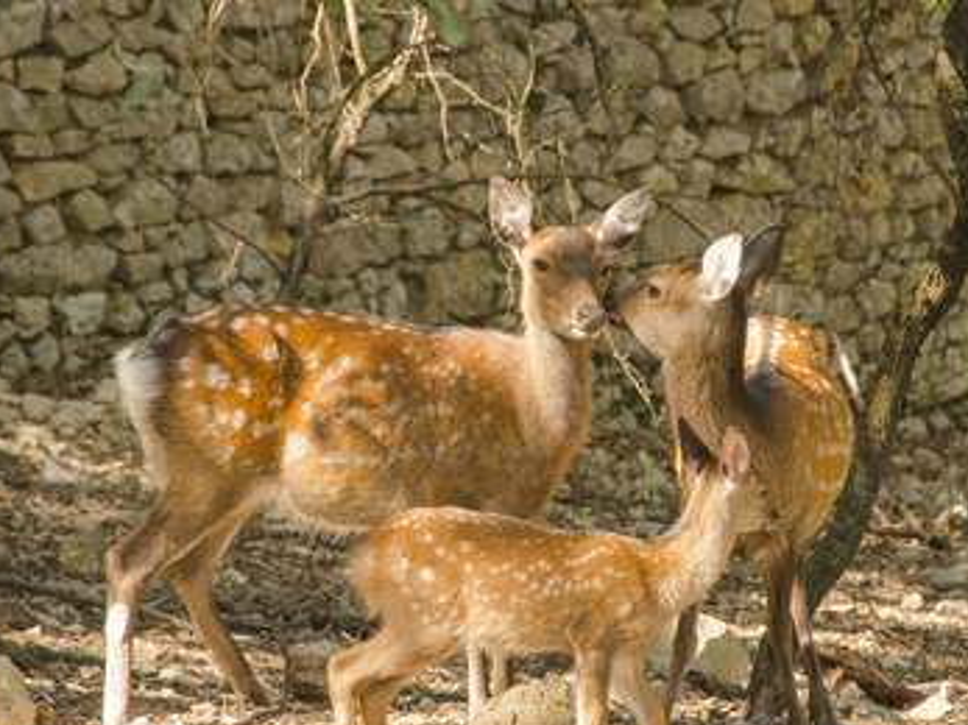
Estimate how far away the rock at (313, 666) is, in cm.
1214.8
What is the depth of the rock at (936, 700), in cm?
1425.8
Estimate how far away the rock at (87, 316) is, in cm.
2065.6
